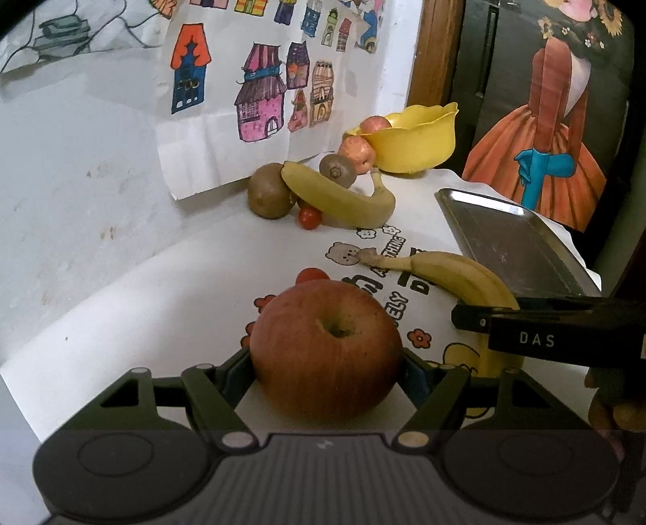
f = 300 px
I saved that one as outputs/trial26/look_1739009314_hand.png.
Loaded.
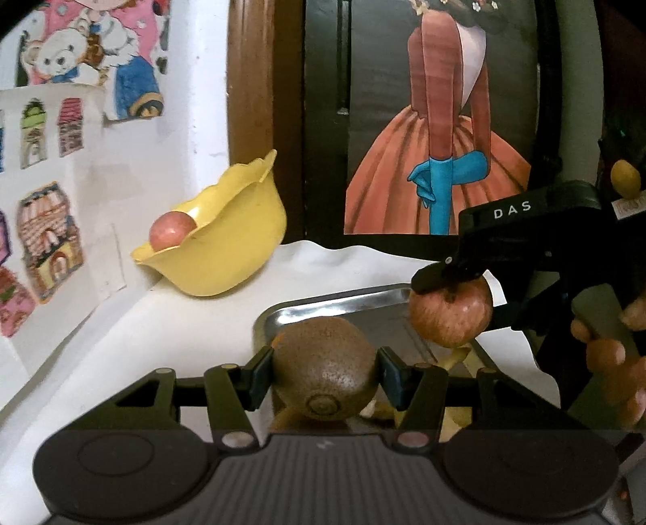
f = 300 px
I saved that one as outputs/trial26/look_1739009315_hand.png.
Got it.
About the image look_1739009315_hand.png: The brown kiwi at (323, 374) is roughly 46 mm across.
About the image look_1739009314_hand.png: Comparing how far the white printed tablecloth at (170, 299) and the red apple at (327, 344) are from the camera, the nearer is the red apple.
